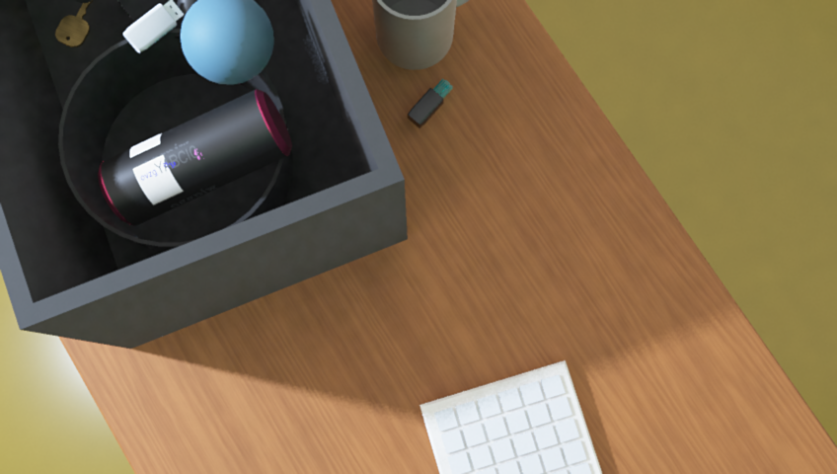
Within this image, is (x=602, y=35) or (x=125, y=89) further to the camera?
(x=602, y=35)

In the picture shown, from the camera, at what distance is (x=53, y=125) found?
758mm

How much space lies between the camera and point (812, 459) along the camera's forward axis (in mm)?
757

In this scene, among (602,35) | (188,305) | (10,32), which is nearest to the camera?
(188,305)

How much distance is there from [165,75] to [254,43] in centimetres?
16.7

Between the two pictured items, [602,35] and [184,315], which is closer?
[184,315]

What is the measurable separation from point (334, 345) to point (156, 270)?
0.241 metres

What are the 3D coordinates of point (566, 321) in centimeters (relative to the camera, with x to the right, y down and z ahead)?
(13.0, 7.4, 77.7)

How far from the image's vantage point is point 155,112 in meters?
0.764

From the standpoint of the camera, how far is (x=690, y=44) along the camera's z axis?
5.474ft

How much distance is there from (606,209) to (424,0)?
257mm

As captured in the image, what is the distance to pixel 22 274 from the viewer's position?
562mm

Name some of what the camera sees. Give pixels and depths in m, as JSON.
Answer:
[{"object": "key", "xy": [74, 29], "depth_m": 0.818}, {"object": "plug", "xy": [153, 26], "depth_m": 0.670}]

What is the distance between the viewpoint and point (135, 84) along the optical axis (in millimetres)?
747

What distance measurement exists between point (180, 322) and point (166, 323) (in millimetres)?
21

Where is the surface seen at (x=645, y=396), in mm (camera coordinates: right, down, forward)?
(196, 138, 766)

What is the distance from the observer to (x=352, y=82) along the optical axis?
1.920ft

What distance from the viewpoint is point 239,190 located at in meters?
0.759
